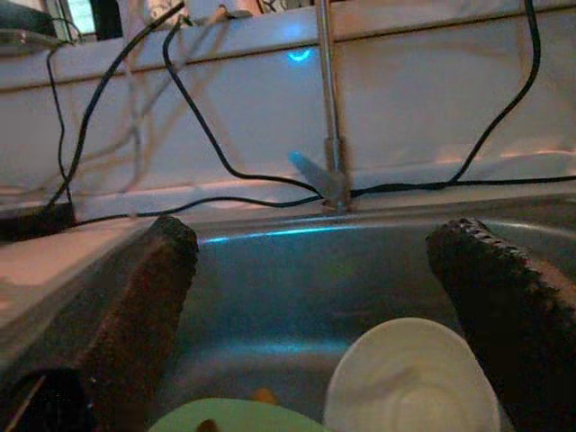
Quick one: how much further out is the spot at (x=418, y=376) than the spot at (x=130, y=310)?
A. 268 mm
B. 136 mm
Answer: A
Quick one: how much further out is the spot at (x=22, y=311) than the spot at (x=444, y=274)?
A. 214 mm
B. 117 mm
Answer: A
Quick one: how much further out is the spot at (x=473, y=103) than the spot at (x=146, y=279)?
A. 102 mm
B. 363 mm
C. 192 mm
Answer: B
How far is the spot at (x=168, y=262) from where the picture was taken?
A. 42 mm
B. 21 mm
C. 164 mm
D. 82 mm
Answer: D
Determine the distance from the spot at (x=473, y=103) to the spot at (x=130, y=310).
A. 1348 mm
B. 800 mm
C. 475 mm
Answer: C
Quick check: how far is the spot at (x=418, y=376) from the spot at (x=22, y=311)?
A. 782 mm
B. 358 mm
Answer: B
